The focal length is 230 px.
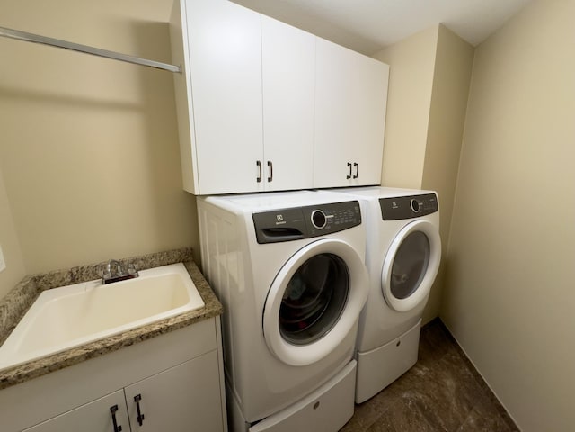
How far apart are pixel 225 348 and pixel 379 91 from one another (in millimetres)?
1908

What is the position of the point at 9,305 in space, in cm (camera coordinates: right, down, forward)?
(-106, 34, 89)

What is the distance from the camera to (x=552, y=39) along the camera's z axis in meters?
1.19

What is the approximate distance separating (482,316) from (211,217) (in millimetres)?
1947

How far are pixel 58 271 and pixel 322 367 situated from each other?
54.5 inches

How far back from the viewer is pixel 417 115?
5.25 feet

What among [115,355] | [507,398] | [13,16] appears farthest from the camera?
[507,398]

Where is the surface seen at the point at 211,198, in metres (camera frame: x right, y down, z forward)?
(-0.38, -0.09, 1.18)

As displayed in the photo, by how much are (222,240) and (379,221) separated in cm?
76

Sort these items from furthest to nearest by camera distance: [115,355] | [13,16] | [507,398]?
[507,398]
[13,16]
[115,355]

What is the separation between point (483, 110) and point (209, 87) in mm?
1837

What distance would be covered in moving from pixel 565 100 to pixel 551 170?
33 cm

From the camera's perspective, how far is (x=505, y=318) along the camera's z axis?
1451mm

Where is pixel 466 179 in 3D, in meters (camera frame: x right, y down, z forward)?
(1.39, -0.28, 1.82)

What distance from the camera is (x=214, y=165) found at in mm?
1142

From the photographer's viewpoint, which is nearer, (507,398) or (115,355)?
(115,355)

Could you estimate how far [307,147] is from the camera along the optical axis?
4.63 feet

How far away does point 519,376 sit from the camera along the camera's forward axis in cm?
133

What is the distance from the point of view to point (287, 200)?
3.54ft

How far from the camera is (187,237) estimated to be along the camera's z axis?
1.49 metres

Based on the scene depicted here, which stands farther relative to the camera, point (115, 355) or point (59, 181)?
point (59, 181)

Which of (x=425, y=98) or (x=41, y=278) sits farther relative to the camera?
(x=425, y=98)

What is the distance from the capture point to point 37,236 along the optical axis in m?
1.12
